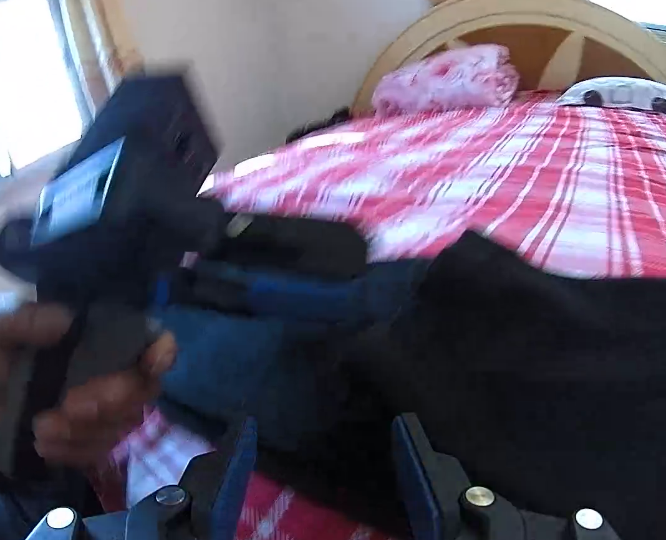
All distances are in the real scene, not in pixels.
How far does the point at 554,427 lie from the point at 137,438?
24.2 centimetres

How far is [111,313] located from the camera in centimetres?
14.1

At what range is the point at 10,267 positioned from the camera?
115 mm

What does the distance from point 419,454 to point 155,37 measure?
84.62 inches

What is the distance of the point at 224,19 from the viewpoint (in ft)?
6.113

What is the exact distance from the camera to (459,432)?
12.8 centimetres

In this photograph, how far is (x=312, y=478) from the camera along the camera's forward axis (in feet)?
0.491

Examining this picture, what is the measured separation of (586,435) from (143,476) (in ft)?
0.761

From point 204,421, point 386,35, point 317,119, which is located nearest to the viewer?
point 204,421

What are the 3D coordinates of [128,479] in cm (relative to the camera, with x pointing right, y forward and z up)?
(-12.6, 18.7, -12.5)

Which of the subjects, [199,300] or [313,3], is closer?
[199,300]

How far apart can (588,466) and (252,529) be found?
5.73 inches

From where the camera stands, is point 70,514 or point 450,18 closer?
point 70,514

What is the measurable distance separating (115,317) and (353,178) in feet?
1.759

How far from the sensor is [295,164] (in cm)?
91.8

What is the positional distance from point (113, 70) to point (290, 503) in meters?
1.769

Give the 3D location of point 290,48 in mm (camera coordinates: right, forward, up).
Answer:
(-247, 2111, 1389)

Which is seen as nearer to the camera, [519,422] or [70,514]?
[70,514]

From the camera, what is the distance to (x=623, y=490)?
9.1 centimetres

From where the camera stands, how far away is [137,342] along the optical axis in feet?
0.465

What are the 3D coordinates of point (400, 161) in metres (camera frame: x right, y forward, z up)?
(0.125, 0.691, 0.204)

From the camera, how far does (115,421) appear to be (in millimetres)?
137

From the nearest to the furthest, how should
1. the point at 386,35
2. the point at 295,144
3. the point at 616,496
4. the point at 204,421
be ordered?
the point at 616,496, the point at 204,421, the point at 295,144, the point at 386,35
